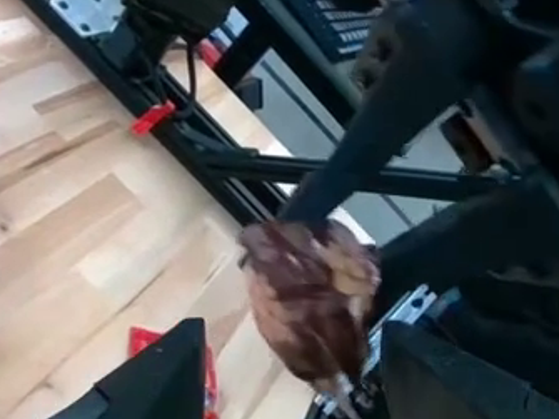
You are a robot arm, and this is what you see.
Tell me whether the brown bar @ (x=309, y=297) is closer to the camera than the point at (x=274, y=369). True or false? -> True.
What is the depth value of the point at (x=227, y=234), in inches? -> 21.3 in.
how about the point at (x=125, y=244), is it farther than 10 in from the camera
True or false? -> True.
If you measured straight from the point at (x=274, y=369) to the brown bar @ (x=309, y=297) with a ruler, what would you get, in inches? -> 15.1 in.
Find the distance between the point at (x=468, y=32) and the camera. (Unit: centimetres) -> 14.0 cm.
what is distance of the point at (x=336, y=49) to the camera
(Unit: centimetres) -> 80.4 cm.
